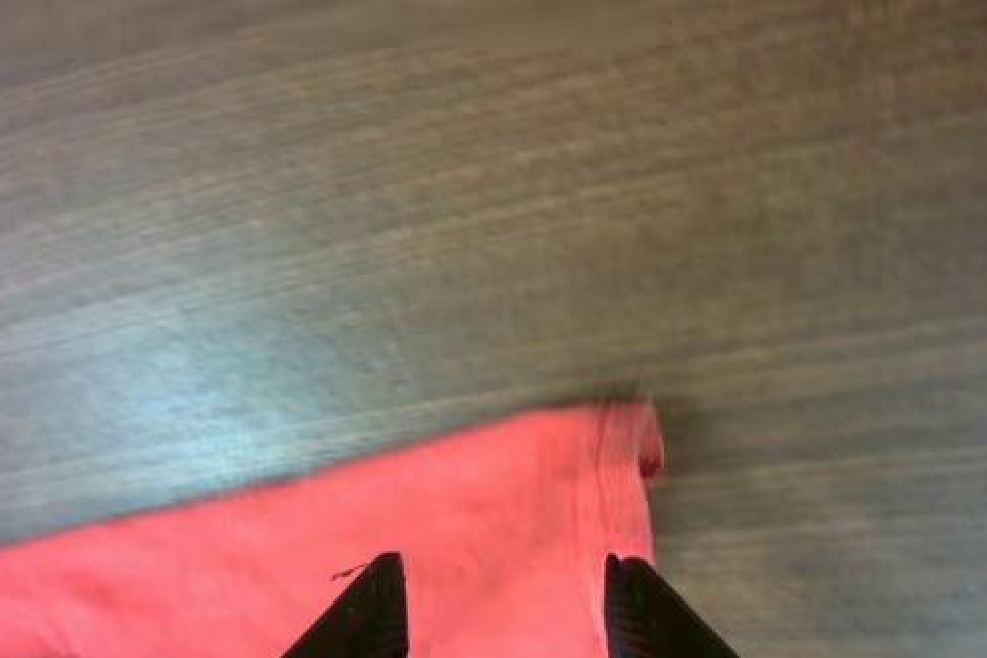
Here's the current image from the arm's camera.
Q1. Left or right of the claw is the red cloth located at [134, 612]? Reply in plain English.
A1. My answer: left.

Q2. Should the arm shift up or down, in the image from its camera, to be aimed at the red cloth? Reply in plain English.
A2. Down from the camera's view.

Q3. Tool tip moves 80 millimeters along its heading. Still short of the red cloth afterwards? Return a boolean.
A3. false

